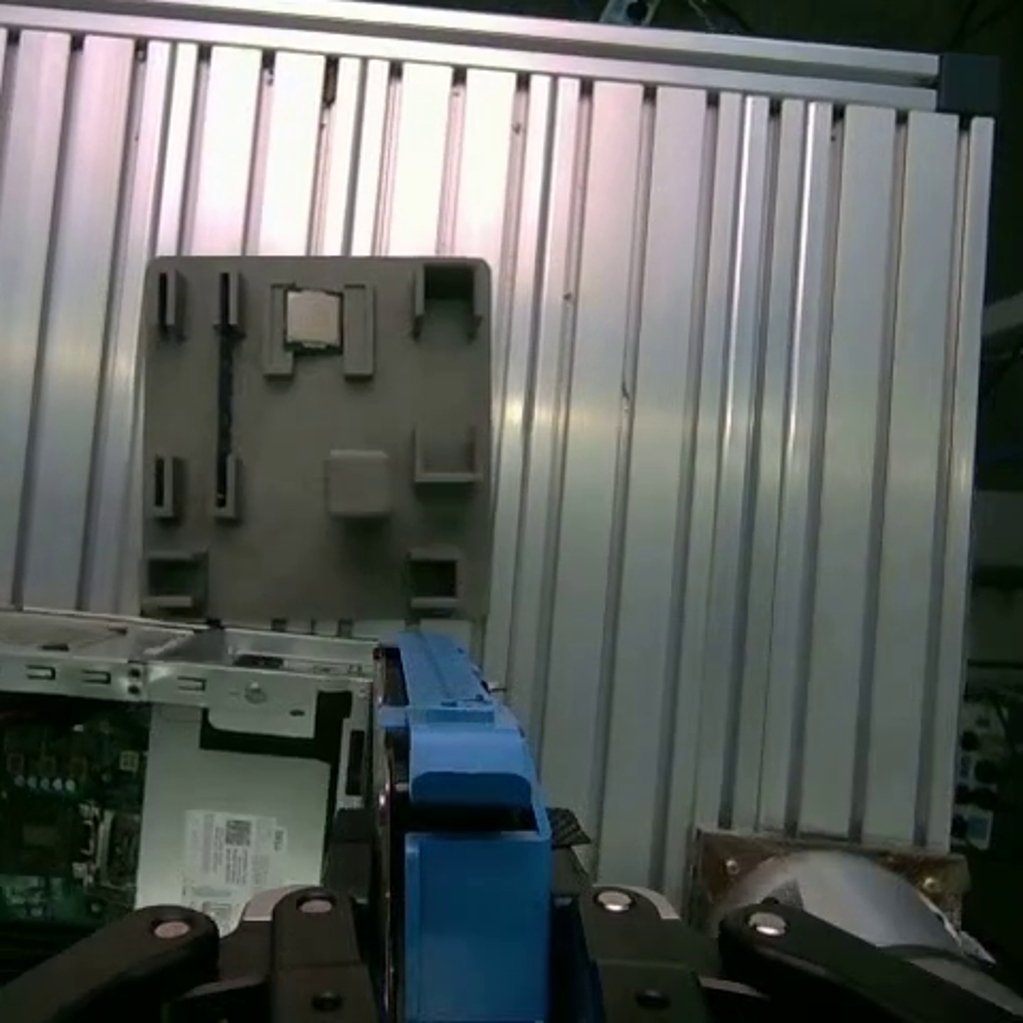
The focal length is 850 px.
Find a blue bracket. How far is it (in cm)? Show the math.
Pixel: (476, 885)
Opposite edges: (411, 832), (547, 820)
Apparent span = sqrt((547 - 411)^2 + (832 - 820)^2) = 137 px
Real span ≈ 2.1 cm
Distance from the camera = focal length * real span / apparent span = 850 * 2.1 / 137 = 13.0 cm
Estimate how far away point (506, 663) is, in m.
0.508
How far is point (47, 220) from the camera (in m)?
0.518
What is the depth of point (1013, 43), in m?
1.386
